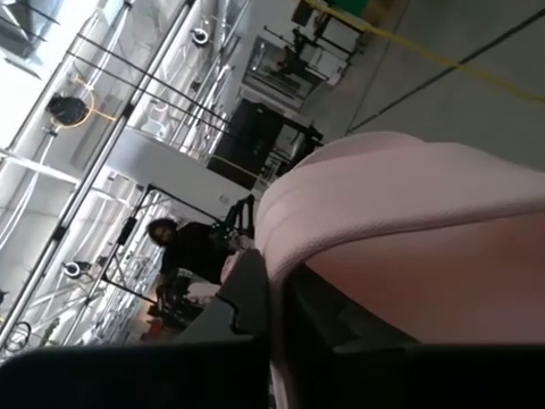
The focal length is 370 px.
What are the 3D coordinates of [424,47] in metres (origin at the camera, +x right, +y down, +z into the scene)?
(1.589, -1.660, 4.000)

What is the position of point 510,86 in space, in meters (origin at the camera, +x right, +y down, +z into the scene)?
(1.456, -0.723, 2.364)

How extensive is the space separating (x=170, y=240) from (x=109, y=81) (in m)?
2.519

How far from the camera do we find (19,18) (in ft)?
7.518

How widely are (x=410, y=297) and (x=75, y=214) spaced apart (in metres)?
3.534

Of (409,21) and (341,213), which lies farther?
(409,21)

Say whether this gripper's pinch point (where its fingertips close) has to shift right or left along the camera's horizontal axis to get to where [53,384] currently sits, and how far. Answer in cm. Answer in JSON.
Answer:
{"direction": "left", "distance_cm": 2.3}

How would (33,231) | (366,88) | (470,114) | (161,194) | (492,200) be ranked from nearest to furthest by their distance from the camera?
(492,200) → (470,114) → (161,194) → (33,231) → (366,88)

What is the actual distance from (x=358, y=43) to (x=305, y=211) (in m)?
7.340

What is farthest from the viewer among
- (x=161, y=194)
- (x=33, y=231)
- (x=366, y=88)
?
(x=366, y=88)

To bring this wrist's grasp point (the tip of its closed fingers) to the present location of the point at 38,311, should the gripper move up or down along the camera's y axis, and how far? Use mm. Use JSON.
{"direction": "down", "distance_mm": 1372}

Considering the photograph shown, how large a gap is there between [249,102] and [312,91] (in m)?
3.929

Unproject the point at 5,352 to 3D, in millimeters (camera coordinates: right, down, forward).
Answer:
(-2516, 1395, 3227)

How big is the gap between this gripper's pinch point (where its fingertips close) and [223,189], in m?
3.225

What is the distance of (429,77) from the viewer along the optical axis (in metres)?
3.501

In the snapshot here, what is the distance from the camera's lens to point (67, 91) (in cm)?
367.7

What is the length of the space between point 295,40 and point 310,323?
672.7 centimetres

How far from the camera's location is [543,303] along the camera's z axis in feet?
0.395

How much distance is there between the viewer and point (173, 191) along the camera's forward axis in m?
3.348

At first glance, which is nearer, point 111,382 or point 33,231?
point 111,382

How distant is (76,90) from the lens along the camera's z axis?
3806 millimetres

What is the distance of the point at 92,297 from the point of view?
489.0cm

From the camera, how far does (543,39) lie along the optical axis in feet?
7.683

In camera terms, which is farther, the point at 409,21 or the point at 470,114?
the point at 409,21

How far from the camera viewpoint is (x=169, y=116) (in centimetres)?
505.9

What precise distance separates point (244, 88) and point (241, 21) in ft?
3.645

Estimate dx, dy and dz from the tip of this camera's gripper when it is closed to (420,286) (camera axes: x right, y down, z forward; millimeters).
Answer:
(48, 8, 17)
